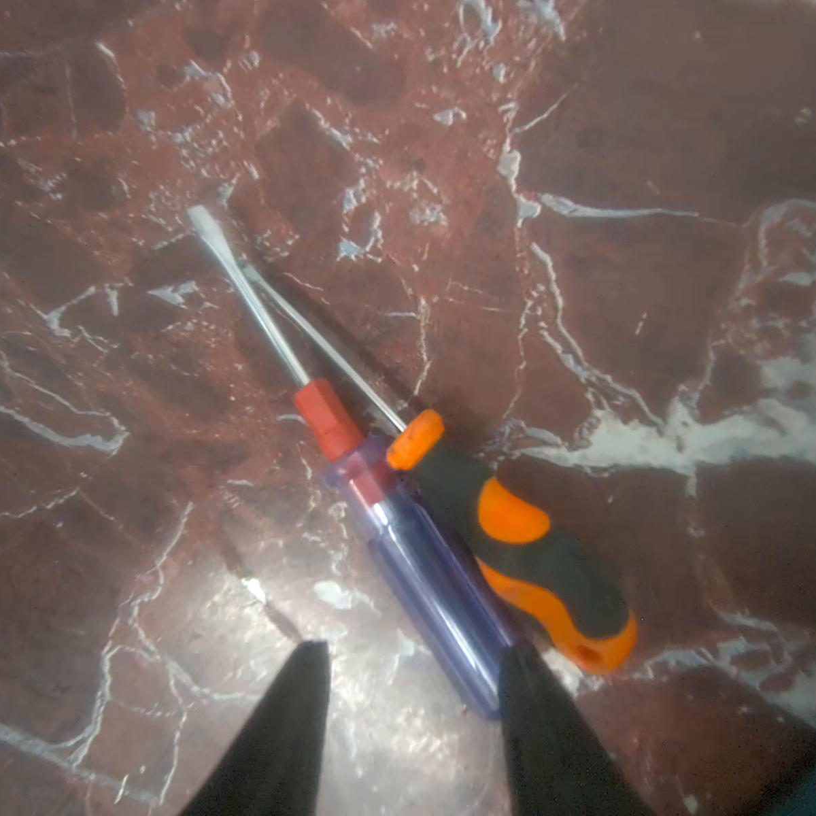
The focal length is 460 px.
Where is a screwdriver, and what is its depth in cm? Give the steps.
Location: (430, 570)
Opposite edges: (325, 475), (382, 438)
Size in pixels = √((382 - 325)² + (475 - 438)²) = 68 px
Real size ≈ 1.9 cm
Distance = focal length × real size / size in pixels = 460 × 1.9 / 68 = 12.9 cm
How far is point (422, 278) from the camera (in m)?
0.144
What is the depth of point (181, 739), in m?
0.151
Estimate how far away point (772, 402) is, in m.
0.135
